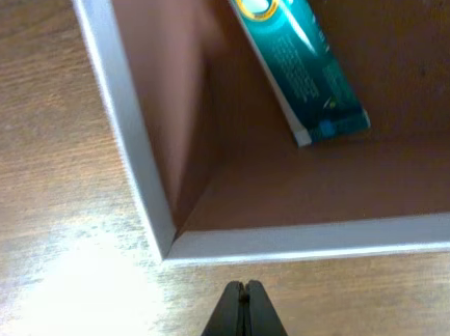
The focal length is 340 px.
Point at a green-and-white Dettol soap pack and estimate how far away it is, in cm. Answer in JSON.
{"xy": [324, 112], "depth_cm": 14.6}
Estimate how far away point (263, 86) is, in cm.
15.5
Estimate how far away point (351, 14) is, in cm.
14.0
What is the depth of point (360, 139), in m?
0.157
